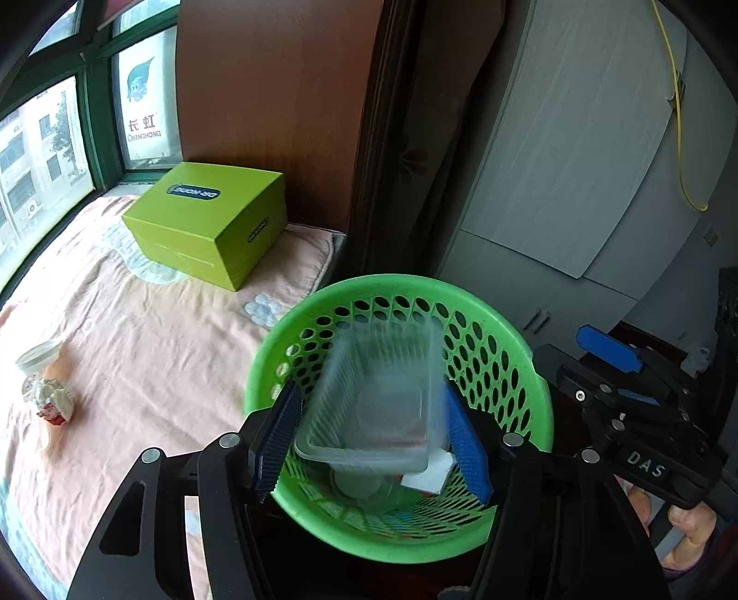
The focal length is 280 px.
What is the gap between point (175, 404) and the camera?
0.221 m

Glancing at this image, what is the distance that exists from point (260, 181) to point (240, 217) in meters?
0.068

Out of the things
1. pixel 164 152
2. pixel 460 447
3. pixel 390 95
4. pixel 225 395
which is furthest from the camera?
pixel 164 152

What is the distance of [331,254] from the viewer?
373 mm

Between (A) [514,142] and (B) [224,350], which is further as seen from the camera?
(A) [514,142]

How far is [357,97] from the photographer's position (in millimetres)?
256

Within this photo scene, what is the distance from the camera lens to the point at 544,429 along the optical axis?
0.654ft

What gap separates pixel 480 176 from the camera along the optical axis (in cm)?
49.8

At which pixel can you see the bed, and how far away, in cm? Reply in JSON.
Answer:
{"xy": [139, 333], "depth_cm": 25.9}

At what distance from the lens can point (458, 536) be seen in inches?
5.84

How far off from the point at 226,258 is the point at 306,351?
133 millimetres

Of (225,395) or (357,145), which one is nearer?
(225,395)

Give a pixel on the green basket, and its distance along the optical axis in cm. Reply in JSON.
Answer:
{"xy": [521, 351], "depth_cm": 25.4}

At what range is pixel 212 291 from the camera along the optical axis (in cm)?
31.1

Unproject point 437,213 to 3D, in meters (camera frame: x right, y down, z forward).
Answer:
(0.186, -0.273, 0.717)

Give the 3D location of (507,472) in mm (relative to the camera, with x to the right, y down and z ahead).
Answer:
(39, 45, 64)

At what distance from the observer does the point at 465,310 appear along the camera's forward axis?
0.980 ft

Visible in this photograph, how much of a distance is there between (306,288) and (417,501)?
32.3 cm

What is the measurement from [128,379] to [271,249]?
0.250 meters
